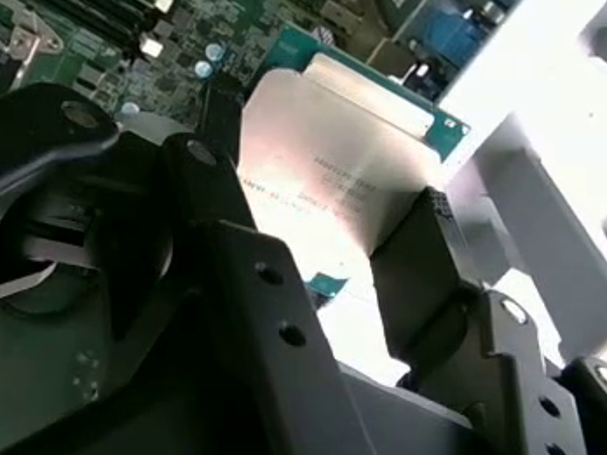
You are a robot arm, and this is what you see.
Q: Which is closer: the spot at (571, 278), the spot at (360, 49)?
A: the spot at (360, 49)
Q: How far does the spot at (429, 239) lie from the point of view of this shot in millimetres?
A: 142 millimeters
Q: Tell which is farther away: the spot at (307, 358) or the spot at (354, 16).
A: the spot at (354, 16)
Q: Say the depth of the spot at (356, 47). Use millimetres.
A: 228 millimeters
Q: Taking depth into account, what's the distance between the spot at (429, 239) and the spot at (250, 318) in millimetres?
A: 70 millimeters
Q: The spot at (250, 318) — depth in millimetres?
A: 80 millimeters
